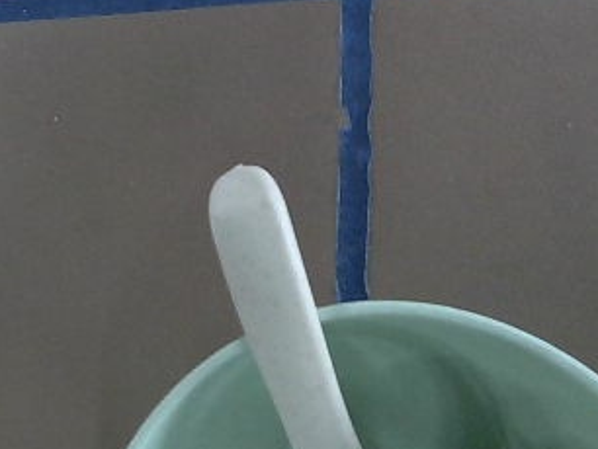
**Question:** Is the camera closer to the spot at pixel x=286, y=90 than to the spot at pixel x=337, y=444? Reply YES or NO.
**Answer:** NO

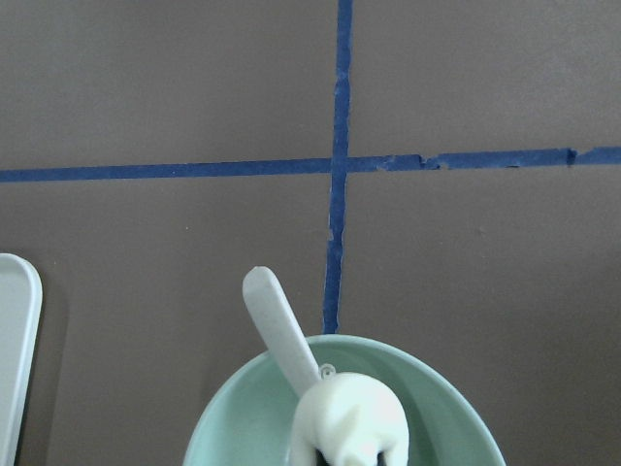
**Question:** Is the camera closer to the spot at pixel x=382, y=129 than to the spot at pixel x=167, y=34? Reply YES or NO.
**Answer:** YES

